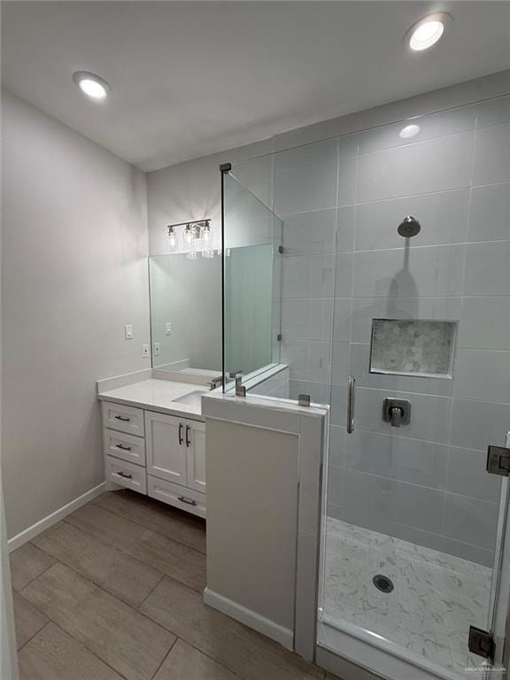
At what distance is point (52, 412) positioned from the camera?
1826 mm

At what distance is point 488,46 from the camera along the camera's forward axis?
1272 millimetres

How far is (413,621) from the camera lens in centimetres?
128

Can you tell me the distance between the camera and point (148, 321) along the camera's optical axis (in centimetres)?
254

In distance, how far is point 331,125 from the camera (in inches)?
70.1

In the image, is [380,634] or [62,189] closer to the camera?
[380,634]

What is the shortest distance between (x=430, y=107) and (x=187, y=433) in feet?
7.73

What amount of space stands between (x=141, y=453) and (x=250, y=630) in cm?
118

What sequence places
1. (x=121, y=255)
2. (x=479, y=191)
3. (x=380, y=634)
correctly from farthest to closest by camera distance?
(x=121, y=255)
(x=479, y=191)
(x=380, y=634)

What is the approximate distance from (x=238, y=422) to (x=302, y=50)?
174 centimetres

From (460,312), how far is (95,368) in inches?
95.8

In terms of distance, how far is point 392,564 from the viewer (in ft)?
5.24

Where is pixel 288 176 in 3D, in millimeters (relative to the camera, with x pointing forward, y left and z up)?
(1915, -229, 1125)

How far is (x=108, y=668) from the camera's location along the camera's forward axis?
3.64 feet

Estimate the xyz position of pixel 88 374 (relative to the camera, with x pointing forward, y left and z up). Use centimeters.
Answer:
(205, 123, -25)

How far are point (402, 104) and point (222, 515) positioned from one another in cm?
240

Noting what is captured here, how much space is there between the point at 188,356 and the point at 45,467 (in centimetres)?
122

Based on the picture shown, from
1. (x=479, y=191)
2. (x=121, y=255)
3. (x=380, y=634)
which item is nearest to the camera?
(x=380, y=634)

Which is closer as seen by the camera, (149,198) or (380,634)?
(380,634)

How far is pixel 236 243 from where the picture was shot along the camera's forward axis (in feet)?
5.42

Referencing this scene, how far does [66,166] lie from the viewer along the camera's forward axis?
183cm

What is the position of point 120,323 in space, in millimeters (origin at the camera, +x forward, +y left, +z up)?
(2275, 1098, 134)

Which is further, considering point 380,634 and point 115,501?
point 115,501
